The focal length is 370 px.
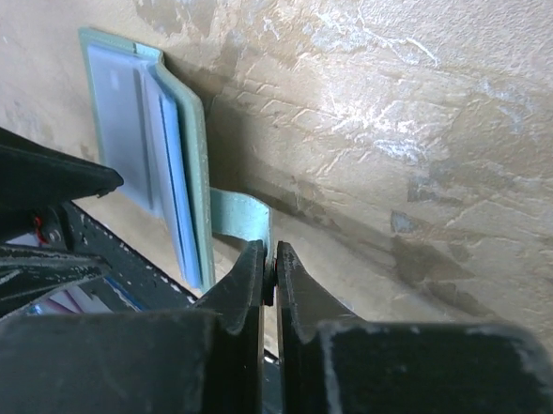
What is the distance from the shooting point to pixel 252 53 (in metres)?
0.148

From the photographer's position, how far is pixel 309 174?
152 millimetres

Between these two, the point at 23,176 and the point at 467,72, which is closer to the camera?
the point at 467,72

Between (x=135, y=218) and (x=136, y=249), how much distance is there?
0.115 feet

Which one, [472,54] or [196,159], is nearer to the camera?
[472,54]

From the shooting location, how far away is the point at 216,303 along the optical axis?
0.084m

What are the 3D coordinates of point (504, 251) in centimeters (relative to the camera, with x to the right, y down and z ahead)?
(7.0, 1.4, 11.3)

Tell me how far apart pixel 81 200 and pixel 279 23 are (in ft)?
0.941

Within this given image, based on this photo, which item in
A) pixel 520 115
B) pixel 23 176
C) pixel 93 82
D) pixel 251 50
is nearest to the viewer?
pixel 520 115

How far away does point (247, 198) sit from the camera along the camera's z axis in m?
0.169

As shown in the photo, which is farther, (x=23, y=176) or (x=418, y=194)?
(x=23, y=176)

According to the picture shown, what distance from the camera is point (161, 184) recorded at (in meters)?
0.168

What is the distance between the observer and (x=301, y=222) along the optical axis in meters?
0.166

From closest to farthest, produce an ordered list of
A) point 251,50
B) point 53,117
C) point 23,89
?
point 251,50 → point 53,117 → point 23,89

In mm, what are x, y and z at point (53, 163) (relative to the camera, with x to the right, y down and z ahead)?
(-118, -23, 193)

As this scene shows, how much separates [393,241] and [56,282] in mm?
158

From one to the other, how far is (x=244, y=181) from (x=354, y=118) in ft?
0.228

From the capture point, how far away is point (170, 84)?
146mm

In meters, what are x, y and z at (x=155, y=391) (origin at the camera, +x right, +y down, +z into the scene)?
(-0.010, 0.015, 0.030)

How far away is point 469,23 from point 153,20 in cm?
14.5

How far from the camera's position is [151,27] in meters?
0.182

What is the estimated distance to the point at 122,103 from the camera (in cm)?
20.4
